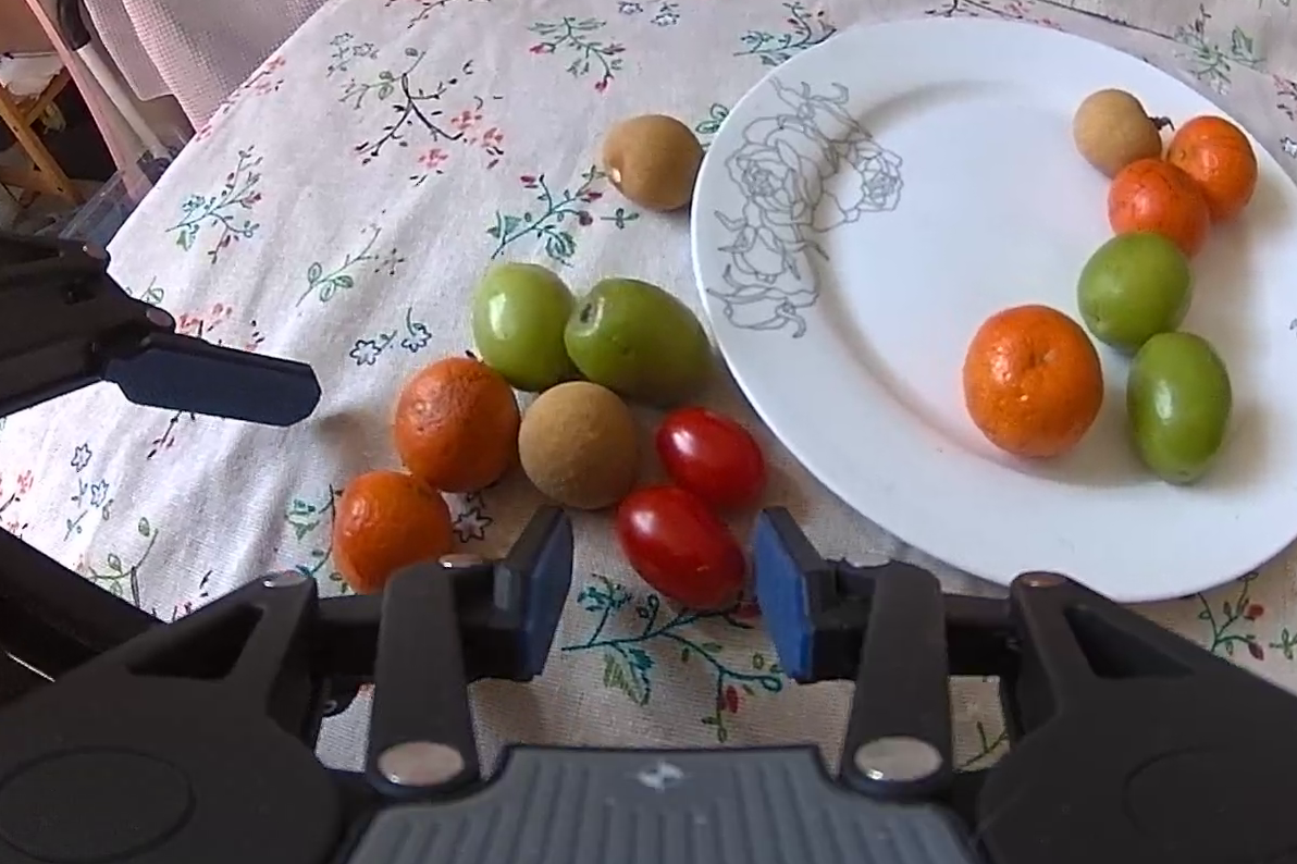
Prompt: Hooking the orange located at [1035, 381] and towing it rightward across the picture would take it which way, away from the centre or toward the centre?
Response: Away from the centre

Prompt: If the gripper were lined up over the orange located at [1035, 381] but meant to reach the cherry tomato located at [678, 543], which way should it shift in the image, right or left?
Response: Left

Prompt: In photo terms, if a rope tied to the green fruit located at [1180, 385] is pulled leftwards, does the green fruit located at [1180, 385] move toward the centre or away from the centre?
Response: Toward the centre

Prompt: Sweeping your eyes across the image from left to right, which do you reach first, the green fruit located at [1180, 385] or the cherry tomato located at [678, 543]?
Response: The cherry tomato

Prompt: Moving your eyes upward from the bottom of the picture, which do you hit first: the cherry tomato located at [678, 543] or the orange located at [1035, 381]?
Response: The cherry tomato

